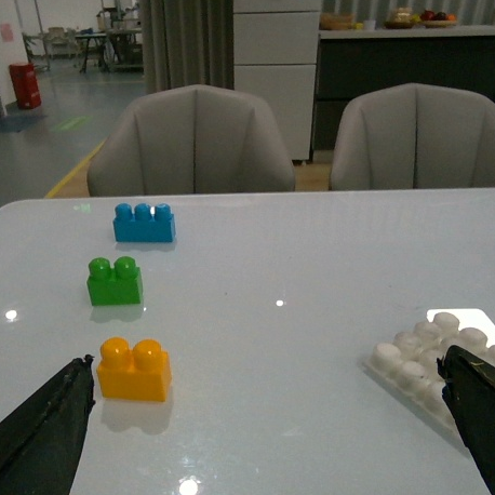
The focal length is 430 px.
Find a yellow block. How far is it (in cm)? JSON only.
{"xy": [133, 369], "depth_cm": 39.8}
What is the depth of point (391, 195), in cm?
86.0
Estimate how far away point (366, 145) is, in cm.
102.8
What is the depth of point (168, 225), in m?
0.70
